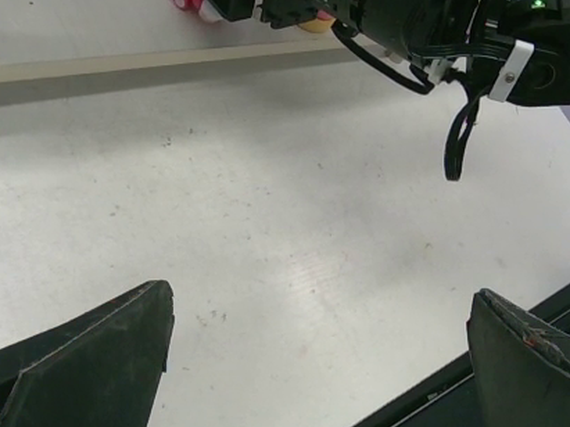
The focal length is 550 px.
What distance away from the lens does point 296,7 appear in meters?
0.371

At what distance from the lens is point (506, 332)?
0.111 metres

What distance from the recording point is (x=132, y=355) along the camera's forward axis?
12.4 centimetres

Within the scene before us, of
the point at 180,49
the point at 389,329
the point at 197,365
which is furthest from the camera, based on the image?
the point at 389,329

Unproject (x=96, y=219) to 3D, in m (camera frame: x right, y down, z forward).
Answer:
(-0.131, 0.005, 0.395)

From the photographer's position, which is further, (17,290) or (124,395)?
(17,290)

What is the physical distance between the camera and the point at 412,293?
1.606 feet

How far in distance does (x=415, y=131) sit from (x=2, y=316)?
443 mm

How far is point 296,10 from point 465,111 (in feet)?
0.439

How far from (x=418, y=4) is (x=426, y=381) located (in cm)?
30.6

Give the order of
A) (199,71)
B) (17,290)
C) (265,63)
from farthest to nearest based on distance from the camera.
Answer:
(265,63) → (199,71) → (17,290)

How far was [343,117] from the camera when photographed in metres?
0.562

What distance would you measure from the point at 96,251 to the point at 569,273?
51.9 cm

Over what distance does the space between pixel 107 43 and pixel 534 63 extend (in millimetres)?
279

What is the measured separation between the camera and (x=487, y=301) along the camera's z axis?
0.417 feet

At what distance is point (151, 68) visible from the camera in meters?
0.482

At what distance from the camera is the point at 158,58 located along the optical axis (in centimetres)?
41.4

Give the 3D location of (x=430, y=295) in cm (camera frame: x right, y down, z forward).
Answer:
(13.7, 7.7, 49.9)

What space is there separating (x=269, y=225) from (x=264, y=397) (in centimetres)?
14.1

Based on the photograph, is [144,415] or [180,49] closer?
[144,415]

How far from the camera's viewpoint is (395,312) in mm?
471

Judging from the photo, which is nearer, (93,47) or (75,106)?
(93,47)

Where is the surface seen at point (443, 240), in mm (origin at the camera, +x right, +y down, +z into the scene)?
(161, 27, 542)
